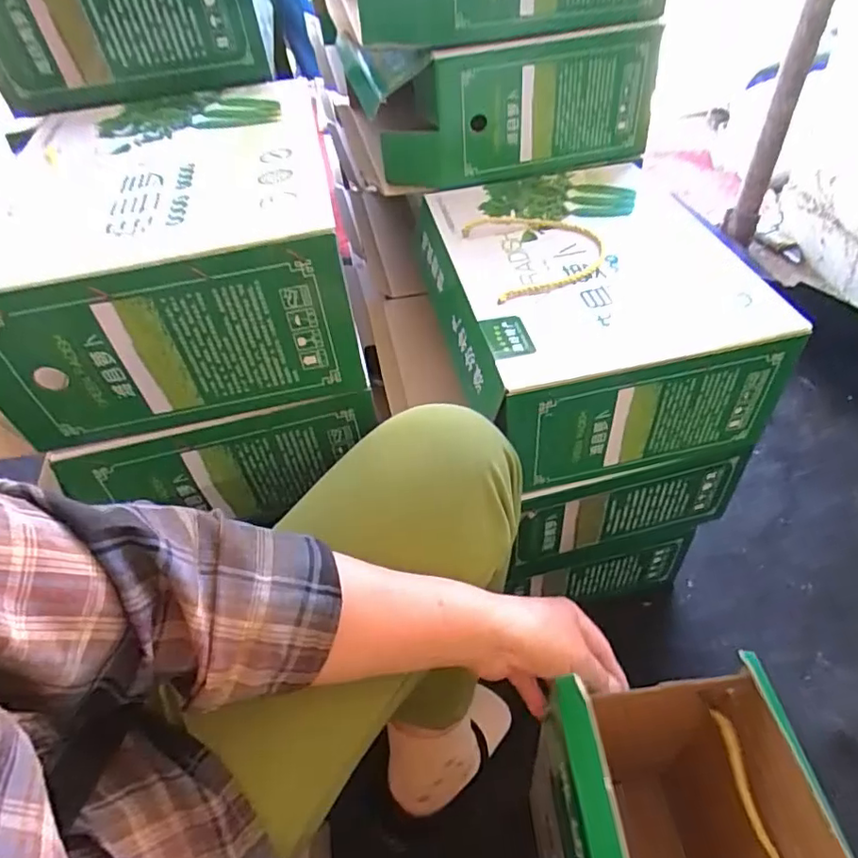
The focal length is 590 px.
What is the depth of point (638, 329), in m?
0.575
